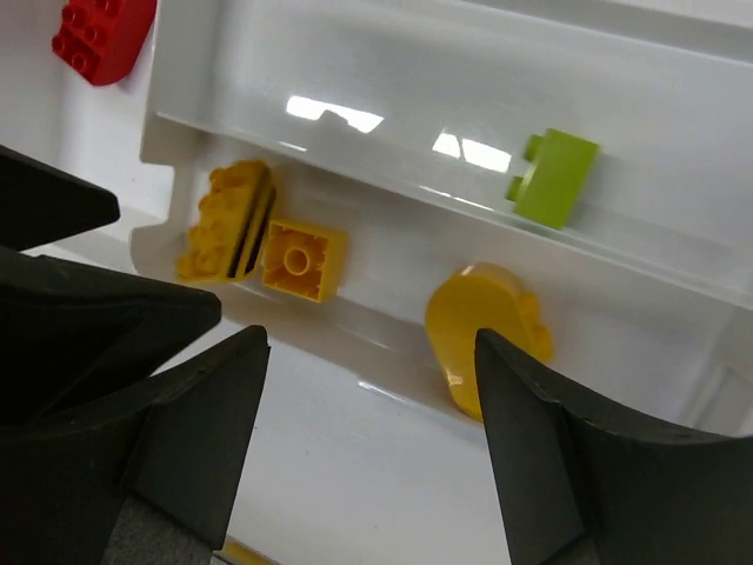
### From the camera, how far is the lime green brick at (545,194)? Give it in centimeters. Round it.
The depth is 16 centimeters.

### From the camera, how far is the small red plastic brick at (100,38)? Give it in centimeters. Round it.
The depth is 23 centimeters.

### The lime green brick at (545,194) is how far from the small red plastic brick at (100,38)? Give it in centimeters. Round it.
Estimated: 23 centimeters.

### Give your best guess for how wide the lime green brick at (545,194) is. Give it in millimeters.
19 millimeters wide.

